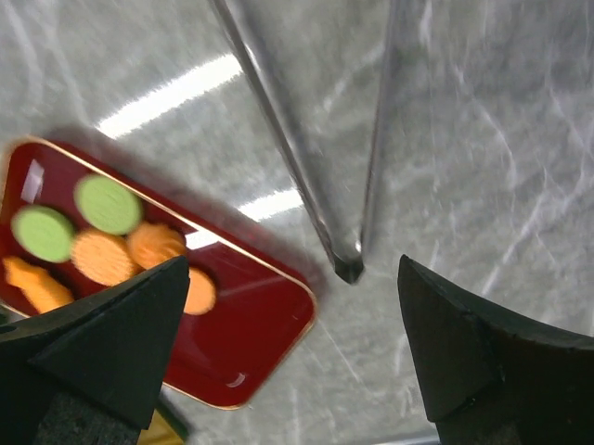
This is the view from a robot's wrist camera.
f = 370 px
Operator: Would the round orange cookie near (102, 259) need to travel left to come in line with the gripper, which stays still?
Robot: No
Operator: Tell me the move, in the camera's own directions (left/right, up/down, forward/back), that brings the red tray near (227, 348) to where the round orange cookie near (102, 259) is.
Robot: Left by 0.085 metres, up by 0.082 metres and back by 0.044 metres
